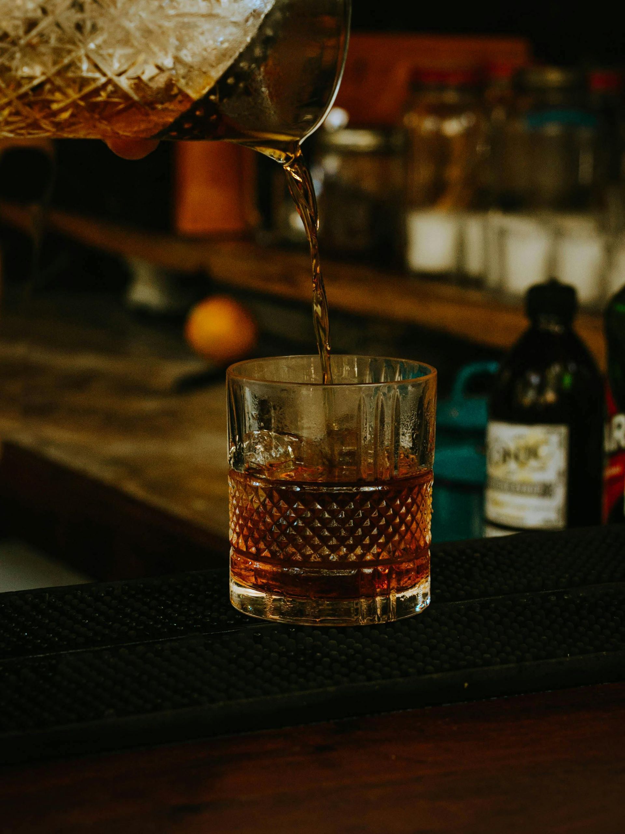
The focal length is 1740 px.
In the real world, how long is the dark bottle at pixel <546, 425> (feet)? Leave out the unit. 0.4
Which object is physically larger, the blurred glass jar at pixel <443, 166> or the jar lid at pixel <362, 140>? blurred glass jar
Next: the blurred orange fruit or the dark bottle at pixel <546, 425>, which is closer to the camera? dark bottle
